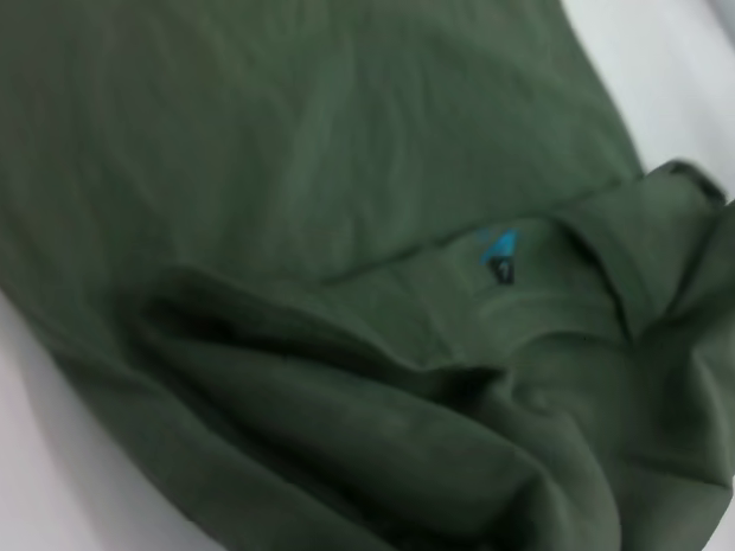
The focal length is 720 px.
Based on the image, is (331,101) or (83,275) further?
(331,101)

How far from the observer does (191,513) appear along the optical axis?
0.22 metres

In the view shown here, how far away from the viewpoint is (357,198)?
0.33 meters

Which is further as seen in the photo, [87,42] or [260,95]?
[260,95]

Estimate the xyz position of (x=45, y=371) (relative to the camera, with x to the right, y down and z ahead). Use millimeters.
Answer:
(-94, 28, 211)

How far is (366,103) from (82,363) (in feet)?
0.70

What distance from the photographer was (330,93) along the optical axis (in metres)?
0.36

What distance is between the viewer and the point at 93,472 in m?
0.21

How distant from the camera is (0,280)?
214 millimetres

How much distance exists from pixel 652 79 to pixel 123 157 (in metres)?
0.55

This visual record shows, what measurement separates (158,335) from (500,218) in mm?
222

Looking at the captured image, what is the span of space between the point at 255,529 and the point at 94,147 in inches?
5.62

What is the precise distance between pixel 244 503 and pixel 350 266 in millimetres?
121

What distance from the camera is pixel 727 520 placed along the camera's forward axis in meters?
0.42

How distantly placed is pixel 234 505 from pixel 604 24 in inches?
22.88

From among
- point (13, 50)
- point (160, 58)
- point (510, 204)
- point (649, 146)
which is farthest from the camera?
point (649, 146)

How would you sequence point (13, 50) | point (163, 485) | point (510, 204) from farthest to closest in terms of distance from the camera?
point (510, 204), point (13, 50), point (163, 485)

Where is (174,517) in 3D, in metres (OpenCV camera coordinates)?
(-0.058, 0.073, 0.217)

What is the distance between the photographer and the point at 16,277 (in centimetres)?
21.8

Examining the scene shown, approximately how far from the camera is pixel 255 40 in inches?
13.32

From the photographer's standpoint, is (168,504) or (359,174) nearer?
(168,504)

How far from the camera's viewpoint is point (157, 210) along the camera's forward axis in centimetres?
26.1

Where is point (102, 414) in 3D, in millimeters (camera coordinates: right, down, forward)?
(-79, 41, 215)
